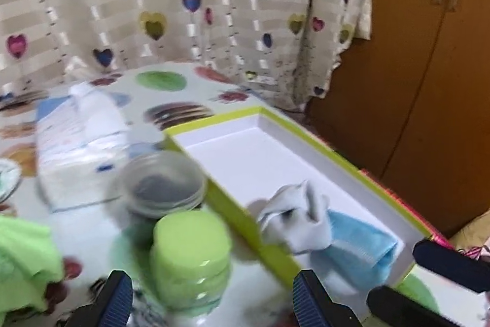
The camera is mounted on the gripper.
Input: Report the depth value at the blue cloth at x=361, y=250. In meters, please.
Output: 0.214 meters
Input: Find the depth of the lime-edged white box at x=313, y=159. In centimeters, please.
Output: 36.7 centimeters
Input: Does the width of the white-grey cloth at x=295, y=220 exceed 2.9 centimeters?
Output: Yes
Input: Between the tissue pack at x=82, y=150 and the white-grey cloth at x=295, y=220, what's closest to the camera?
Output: The white-grey cloth
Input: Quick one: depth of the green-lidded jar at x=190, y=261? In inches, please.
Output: 7.3 inches
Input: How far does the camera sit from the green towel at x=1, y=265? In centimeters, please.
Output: 18.3 centimeters
